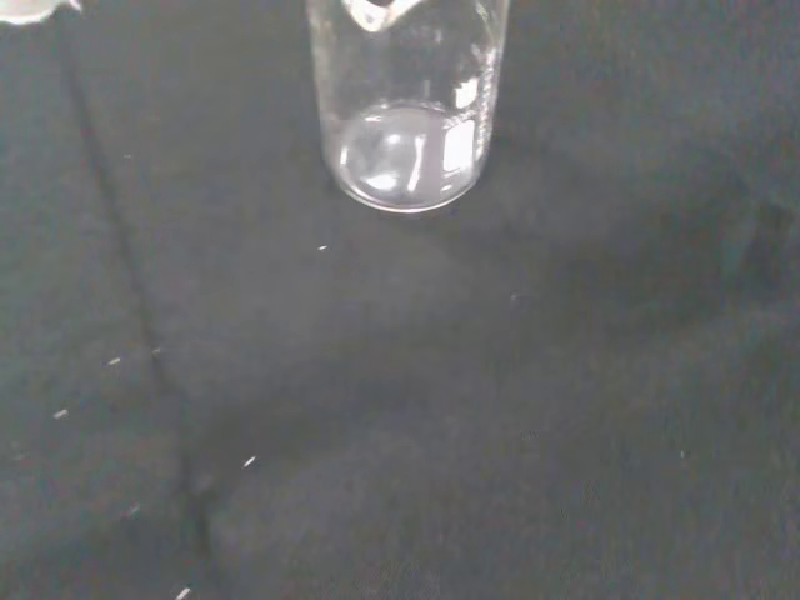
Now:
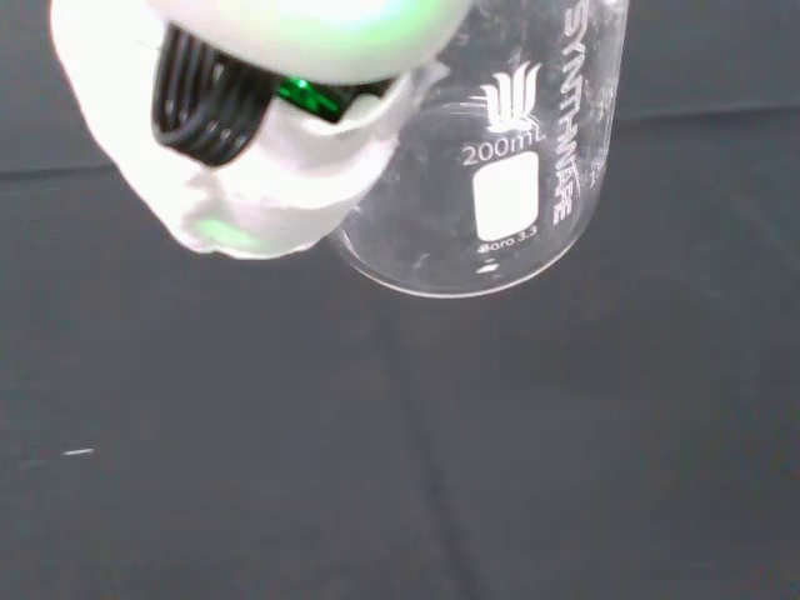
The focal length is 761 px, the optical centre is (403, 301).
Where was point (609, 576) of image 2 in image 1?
[245, 157]
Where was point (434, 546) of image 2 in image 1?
[84, 160]
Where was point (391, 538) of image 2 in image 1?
[43, 159]
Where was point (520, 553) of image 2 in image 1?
[165, 153]
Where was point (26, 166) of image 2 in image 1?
out of view
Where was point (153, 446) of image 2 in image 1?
out of view
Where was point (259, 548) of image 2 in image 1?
out of view
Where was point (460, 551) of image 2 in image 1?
[109, 160]
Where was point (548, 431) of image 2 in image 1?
[201, 58]
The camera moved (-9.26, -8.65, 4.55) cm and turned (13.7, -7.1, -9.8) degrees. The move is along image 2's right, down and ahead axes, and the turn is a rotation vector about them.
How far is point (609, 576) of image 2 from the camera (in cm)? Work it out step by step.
In image 1: (245, 157)
Lens distortion: small
Corrected for the turn = (245, 157) rotated by (-13.7, 7.1, 9.8) degrees = (354, 325)
Disparity in x = 354 - 609 = -255 px
Pixels from centre = 354 - 403 = -49 px
Depth = (focal length · move right - pixels from centre · move ahead) / disparity = (761 · (-9.26) - (-49) · 4.55) / (-255) = (-7046.86 - (-222.95)) / (-255) = -6823.91 / (-255) = 26.8 cm
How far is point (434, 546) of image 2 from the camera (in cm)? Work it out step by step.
In image 1: (84, 160)
Lens distortion: small
Corrected for the turn = (84, 160) rotated by (-13.7, 7.1, 9.8) degrees = (207, 304)
Disparity in y = 304 - 546 = -242 px
Pixels from centre = 304 - 301 = 3 px
Depth = (focal length · move down - pixels from centre · move ahead) / disparity = (761 · (-8.65) - 3 · 4.55) / (-242) = (-6582.65 - 13.65) / (-242) = -6596.3 / (-242) = 27.3 cm
